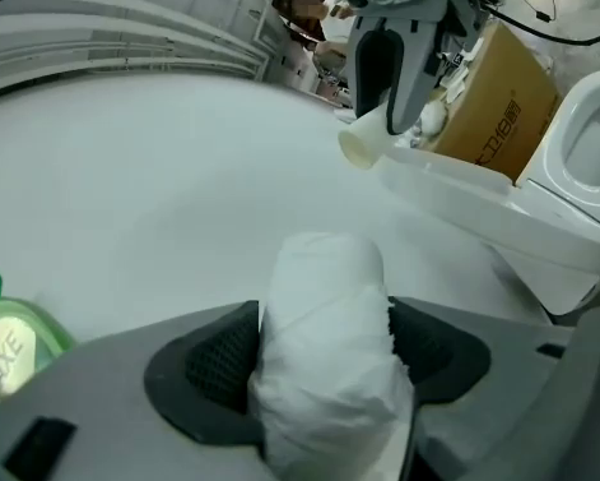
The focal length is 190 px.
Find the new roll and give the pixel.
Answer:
(324, 380)

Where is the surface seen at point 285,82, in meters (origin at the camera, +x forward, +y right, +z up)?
(3.491, -0.406, 3.587)

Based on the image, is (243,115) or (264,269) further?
(243,115)

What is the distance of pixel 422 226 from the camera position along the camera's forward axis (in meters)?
0.500

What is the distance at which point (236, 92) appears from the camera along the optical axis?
1.088 meters

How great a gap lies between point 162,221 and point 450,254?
62.5 centimetres

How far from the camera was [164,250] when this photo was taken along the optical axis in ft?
0.696

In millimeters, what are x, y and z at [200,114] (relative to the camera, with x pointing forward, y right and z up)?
(561, -372, 436)

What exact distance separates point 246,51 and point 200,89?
2110mm

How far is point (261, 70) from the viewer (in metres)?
2.569

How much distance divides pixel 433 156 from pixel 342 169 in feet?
1.053

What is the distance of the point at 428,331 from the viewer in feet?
0.214

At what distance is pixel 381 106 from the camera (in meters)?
0.147

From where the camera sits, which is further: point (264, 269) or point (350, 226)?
point (350, 226)

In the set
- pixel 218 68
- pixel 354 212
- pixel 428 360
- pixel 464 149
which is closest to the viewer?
pixel 428 360

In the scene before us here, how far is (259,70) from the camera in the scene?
251.9 centimetres

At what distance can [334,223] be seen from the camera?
0.367 m

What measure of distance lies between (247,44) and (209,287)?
3.239m
